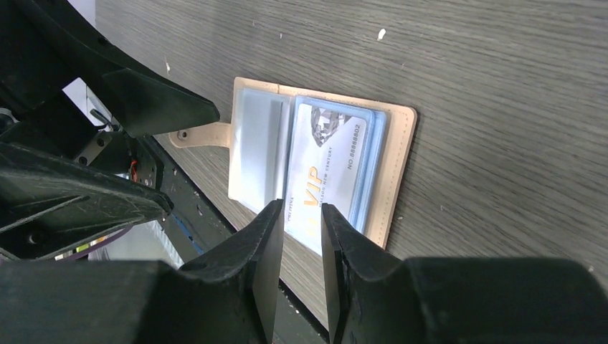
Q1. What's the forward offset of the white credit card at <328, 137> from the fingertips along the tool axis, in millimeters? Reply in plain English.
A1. To be level with the white credit card at <328, 137>, the gripper must still advance 51 mm.

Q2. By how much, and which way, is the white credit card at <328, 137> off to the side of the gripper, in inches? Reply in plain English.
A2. For the fingers to line up with the white credit card at <328, 137>, the hand should shift 0.6 in right.

